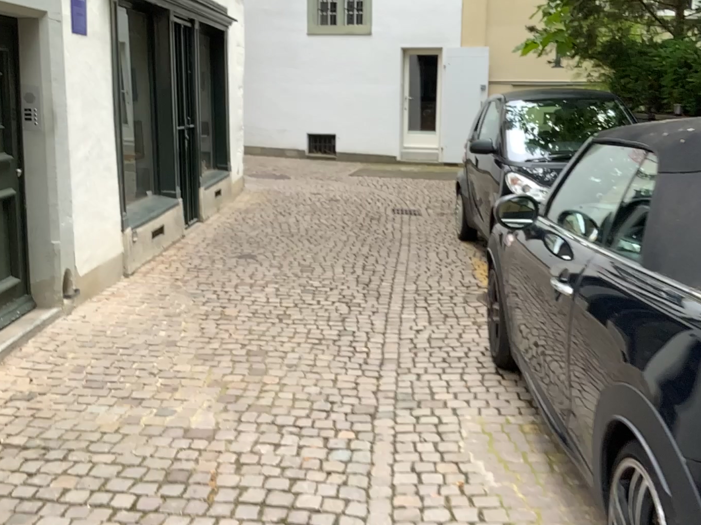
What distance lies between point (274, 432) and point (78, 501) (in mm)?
955

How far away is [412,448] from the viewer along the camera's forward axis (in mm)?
3592

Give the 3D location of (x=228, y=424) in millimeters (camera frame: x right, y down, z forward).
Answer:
(-557, 743, 3777)

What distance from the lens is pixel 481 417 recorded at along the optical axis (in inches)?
155

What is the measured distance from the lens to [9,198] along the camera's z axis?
15.5ft

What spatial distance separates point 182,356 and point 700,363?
3.37 meters

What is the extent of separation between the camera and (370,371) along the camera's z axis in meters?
4.58

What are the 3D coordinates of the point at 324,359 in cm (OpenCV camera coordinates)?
(-15, 56, 475)

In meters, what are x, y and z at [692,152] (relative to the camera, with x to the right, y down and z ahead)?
(1.01, -0.32, 2.41)

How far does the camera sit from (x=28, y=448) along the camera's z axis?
11.4 ft

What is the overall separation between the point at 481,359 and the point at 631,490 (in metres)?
2.54

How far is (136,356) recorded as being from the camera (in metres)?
4.71

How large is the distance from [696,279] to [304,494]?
171cm

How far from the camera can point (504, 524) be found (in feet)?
9.58

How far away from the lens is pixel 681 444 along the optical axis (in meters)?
1.97

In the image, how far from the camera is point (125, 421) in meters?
3.78
